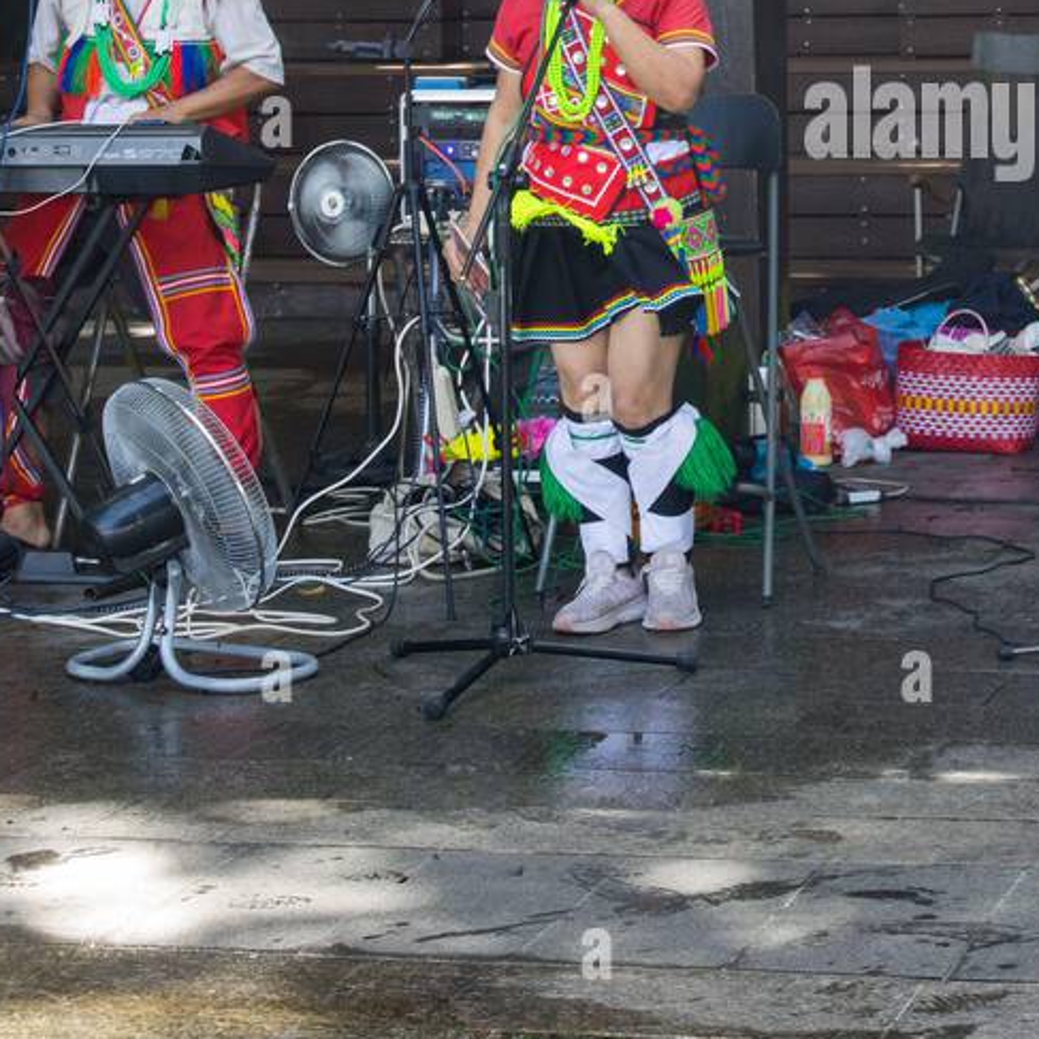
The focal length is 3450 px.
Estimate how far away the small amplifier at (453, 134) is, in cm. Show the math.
Endpoints: (458, 74), (458, 194)
Real span ~ 32.1 cm
Apparent span = 194 - 74 = 120 px
Depth = focal length * real span / apparent span = 3450 * 32.1 / 120 = 922.9 cm
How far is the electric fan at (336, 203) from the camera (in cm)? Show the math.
Endpoints: (340, 139), (340, 268)
Real span ~ 32.2 cm
Apparent span = 268 - 139 = 129 px
Depth = focal length * real span / apparent span = 3450 * 32.2 / 129 = 861.2 cm
